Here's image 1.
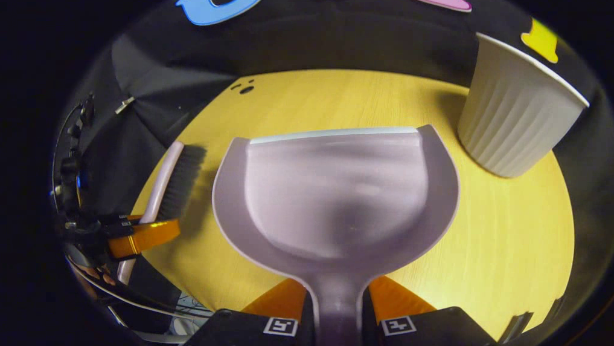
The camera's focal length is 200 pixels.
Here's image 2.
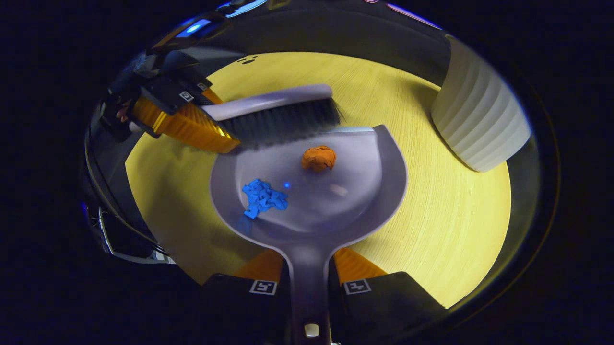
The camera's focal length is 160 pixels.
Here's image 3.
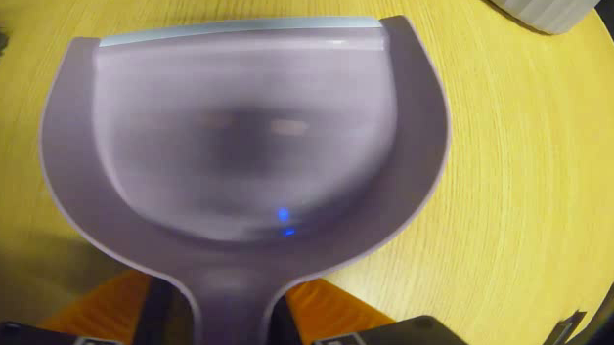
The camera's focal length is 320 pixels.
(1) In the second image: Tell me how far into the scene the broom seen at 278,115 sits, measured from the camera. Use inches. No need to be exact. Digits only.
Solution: 5
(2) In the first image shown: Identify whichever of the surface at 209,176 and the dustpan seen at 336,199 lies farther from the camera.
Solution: surface at 209,176
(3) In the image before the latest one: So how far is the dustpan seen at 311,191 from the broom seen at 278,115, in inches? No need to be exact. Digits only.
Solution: 4
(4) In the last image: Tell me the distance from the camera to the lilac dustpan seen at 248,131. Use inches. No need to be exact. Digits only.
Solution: 6
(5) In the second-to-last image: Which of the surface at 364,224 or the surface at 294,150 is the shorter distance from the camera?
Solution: surface at 364,224
